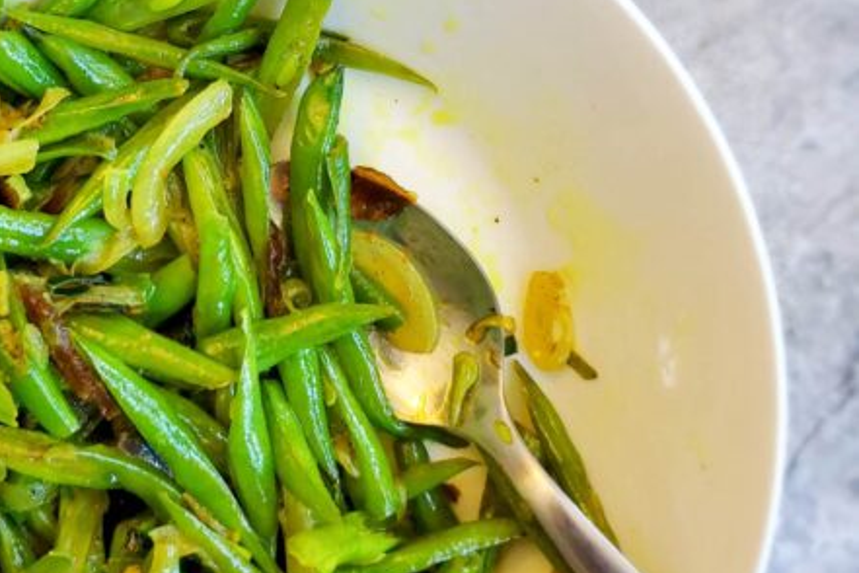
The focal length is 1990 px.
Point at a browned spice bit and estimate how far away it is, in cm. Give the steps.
Position in the image: (69, 355)
Opposite edges: (20, 279), (121, 433)
Apparent size = √((121 − 20)² + (433 − 279)²) = 184 px
Actual size ≈ 3.6 cm
Depth = focal length × actual size ÷ apparent size = 1990 × 3.6 ÷ 184 = 38.9 cm
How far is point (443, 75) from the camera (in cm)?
43.6
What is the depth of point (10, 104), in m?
0.41
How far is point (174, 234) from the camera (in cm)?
40.4
